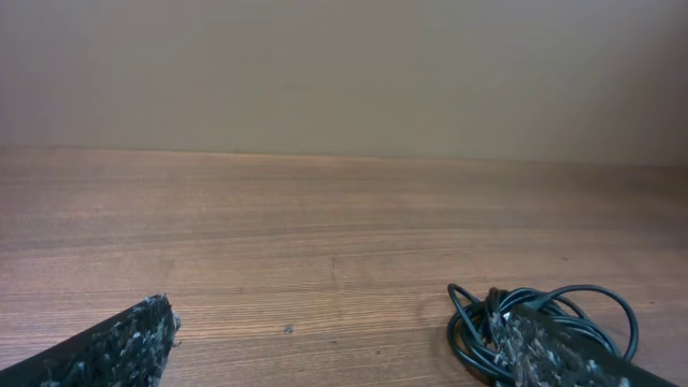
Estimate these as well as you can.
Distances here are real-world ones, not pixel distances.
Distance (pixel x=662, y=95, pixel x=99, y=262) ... 98.4 cm
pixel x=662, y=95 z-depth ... 69.2 cm
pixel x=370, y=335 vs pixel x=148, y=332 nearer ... pixel x=148, y=332
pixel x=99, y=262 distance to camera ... 34.0 cm
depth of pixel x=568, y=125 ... 69.1 cm
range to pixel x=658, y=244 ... 49.0 cm
